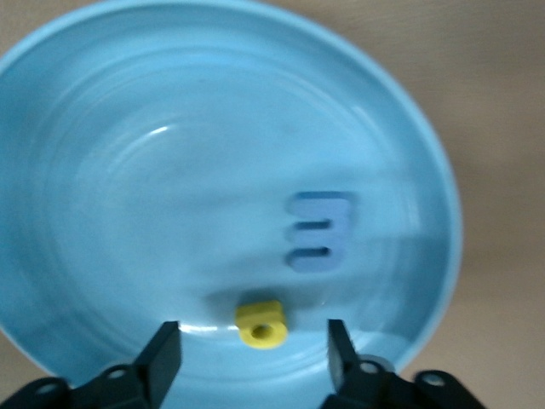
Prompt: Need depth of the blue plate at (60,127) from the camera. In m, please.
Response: 0.123m.

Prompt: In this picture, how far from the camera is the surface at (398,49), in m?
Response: 0.121m.

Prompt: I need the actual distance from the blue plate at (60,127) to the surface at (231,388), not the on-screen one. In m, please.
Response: 0.152m.

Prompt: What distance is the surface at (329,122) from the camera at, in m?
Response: 0.124m.

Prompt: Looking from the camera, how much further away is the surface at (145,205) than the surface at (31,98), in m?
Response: 0.030m.

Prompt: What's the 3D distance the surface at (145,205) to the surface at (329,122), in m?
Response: 0.085m.

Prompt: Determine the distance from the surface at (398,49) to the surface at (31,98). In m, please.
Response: 0.131m.

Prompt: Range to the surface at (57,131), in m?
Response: 0.124m.

